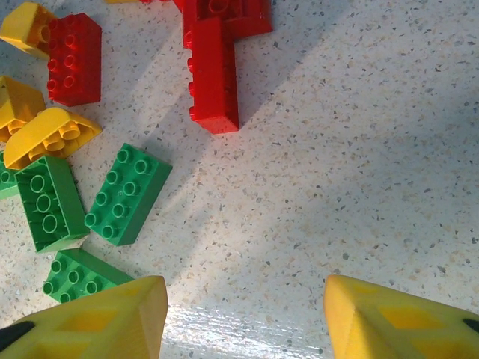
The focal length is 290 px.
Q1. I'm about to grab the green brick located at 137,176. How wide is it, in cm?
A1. Around 3.6cm across.

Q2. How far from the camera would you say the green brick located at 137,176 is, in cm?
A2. Roughly 19.3cm from the viewpoint.

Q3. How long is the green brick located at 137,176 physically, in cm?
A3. It measures roughly 6.2cm.

